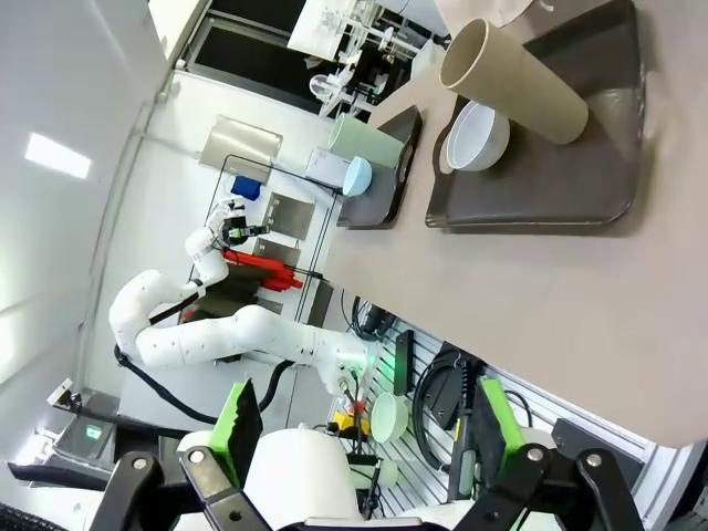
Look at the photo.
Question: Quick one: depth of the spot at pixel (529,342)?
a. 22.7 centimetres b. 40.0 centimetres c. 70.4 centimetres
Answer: b. 40.0 centimetres

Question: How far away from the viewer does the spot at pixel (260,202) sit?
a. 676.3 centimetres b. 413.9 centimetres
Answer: b. 413.9 centimetres

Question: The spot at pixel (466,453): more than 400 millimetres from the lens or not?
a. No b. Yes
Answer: b. Yes

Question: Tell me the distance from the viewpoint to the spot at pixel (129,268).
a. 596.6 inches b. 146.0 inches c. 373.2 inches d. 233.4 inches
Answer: b. 146.0 inches

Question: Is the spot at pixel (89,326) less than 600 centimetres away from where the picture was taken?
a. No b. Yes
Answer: b. Yes

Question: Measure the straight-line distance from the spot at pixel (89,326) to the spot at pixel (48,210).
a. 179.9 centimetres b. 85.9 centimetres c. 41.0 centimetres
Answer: a. 179.9 centimetres

